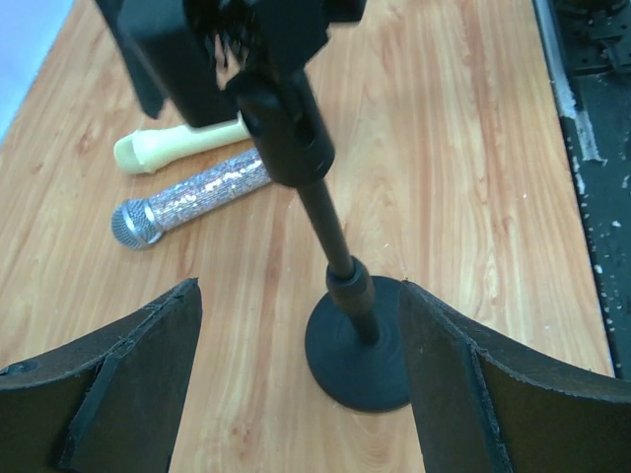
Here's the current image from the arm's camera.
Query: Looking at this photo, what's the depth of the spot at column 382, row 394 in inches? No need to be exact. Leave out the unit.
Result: 13
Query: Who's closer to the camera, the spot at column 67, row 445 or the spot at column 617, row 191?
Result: spot at column 67, row 445
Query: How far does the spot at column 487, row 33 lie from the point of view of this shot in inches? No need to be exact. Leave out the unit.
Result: 19
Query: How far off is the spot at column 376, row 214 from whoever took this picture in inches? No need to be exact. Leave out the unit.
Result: 16
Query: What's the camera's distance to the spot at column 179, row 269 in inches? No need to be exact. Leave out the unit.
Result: 17
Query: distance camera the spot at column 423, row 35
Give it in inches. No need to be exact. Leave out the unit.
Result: 20
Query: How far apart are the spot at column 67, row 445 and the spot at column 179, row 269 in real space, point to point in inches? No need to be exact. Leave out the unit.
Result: 15
